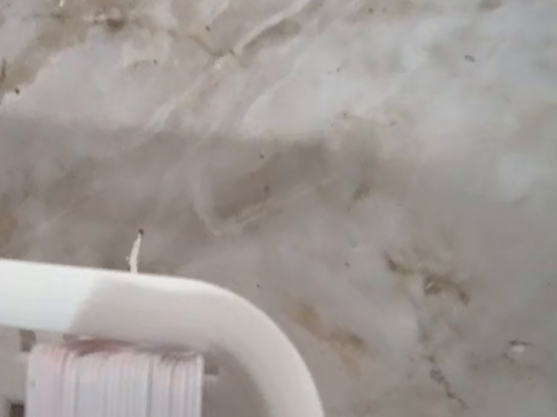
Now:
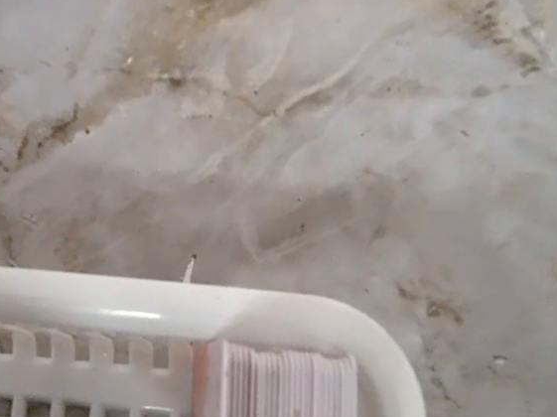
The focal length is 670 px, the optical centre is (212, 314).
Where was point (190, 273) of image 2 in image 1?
[133, 252]
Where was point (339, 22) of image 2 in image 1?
out of view
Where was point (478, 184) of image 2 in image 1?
[487, 122]
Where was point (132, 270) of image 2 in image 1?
[71, 251]
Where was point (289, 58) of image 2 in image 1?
out of view
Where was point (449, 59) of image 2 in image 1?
out of view
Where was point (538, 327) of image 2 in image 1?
out of view
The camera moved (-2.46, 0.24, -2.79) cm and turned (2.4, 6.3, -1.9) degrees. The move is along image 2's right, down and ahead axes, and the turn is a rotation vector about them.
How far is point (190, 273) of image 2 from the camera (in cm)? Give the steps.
In image 1: (133, 252)
Lens distortion: small
With the camera's turn undone = (133, 252) rotated by (-2.4, -6.3, 1.9) degrees = (59, 275)
Shift in x = 59 − 190 = -131 px
Pixels from centre = 59 − 212 = -153 px
Depth = (focal length × move right − pixels from centre × move ahead) / shift = (670 × (-2.46) − (-153) × (-2.79)) / (-131) = (-1648.2 − 426.87) / (-131) = -2075.07 / (-131) = 15.8 cm
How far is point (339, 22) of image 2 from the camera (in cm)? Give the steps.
In image 1: out of view, so can't triangulate
Depth ≈ 16.4 cm
